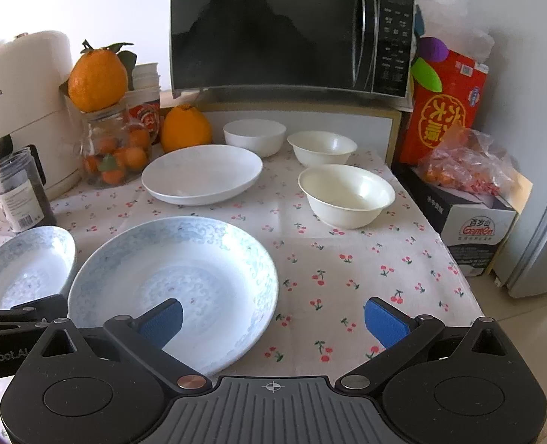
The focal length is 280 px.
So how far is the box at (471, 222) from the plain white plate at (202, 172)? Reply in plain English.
Measured point to point, the box at (471, 222) and the plain white plate at (202, 172) are 24.1 inches apart.

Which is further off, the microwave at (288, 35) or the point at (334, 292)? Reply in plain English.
Of the microwave at (288, 35) and the point at (334, 292), the more distant from the viewpoint is the microwave at (288, 35).

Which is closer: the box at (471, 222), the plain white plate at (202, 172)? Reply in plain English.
Comparing how far the box at (471, 222) and the plain white plate at (202, 172) are from the camera, the nearer is the plain white plate.

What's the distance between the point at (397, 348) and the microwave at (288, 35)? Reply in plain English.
Straight-line distance, the point at (397, 348) to the microwave at (288, 35): 20.1 inches.

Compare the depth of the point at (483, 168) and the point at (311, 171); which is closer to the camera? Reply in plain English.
Of the point at (483, 168) and the point at (311, 171), the shallower in depth is the point at (311, 171).

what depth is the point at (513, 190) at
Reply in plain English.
The point at (513, 190) appears at a camera distance of 21.8 inches.

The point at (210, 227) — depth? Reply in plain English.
Relative to the camera, the point at (210, 227) sits at a depth of 10.8 inches.

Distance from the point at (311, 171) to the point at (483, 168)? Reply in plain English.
From the point at (483, 168) to the point at (311, 171) it is 18.3 inches.

